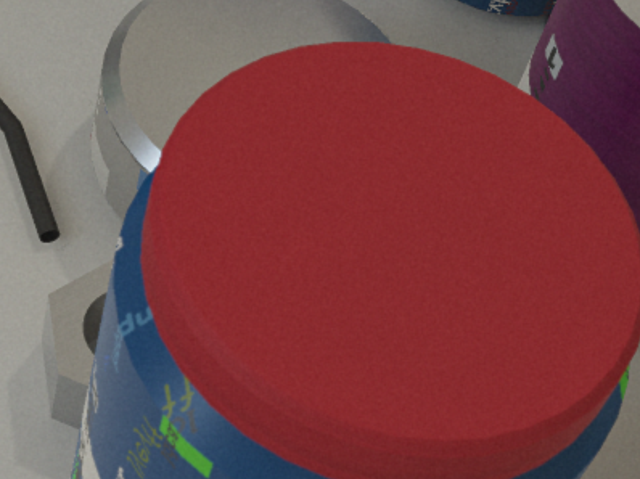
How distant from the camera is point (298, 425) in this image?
25.2 centimetres

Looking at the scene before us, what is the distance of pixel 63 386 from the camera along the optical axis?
15.84 inches

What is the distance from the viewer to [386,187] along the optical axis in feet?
0.914

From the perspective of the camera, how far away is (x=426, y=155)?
0.934 ft

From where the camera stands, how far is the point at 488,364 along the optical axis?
262 millimetres

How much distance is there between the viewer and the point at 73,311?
0.410 meters

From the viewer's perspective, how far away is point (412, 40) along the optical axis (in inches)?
20.32

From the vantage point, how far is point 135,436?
0.923 feet

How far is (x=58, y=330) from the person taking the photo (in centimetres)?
40.6
